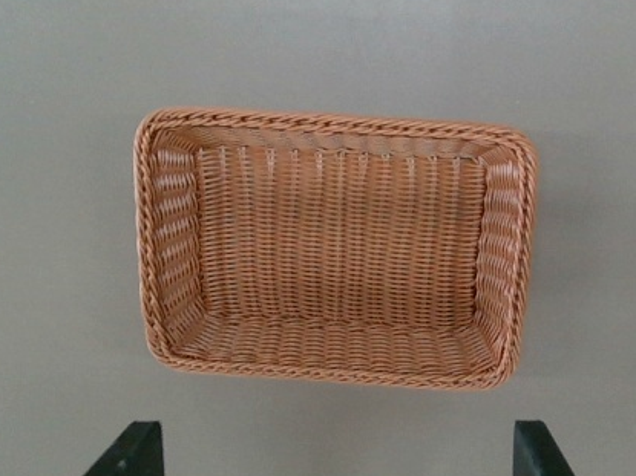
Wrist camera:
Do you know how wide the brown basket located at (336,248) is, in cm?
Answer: ~23.9 cm
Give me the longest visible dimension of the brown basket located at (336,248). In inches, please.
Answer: ~13.5 in
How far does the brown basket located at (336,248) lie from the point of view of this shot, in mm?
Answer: ~577 mm
